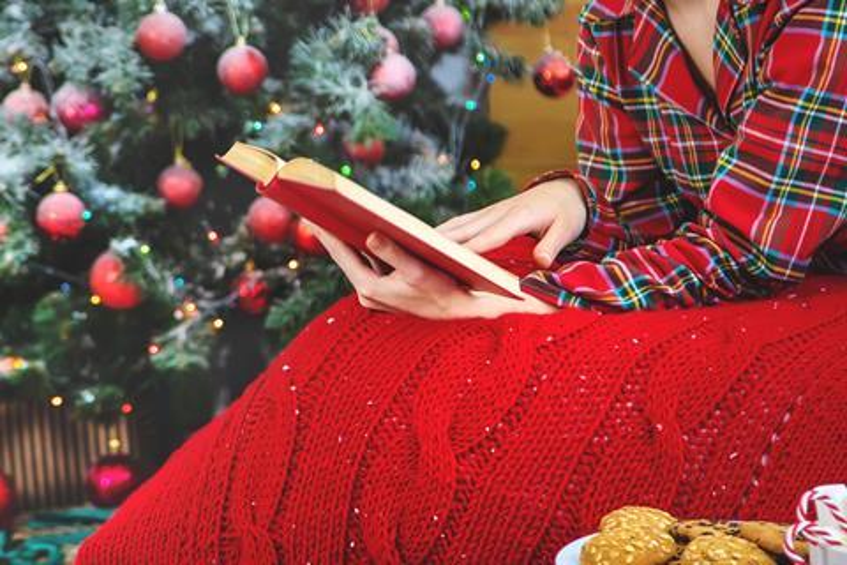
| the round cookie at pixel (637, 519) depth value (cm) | 121.1 |
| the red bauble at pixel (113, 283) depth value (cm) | 243.0 |
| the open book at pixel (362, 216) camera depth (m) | 1.323 |
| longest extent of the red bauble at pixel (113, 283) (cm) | 7.5 |
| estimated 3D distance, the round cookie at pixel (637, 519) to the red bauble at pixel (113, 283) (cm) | 133.9 |
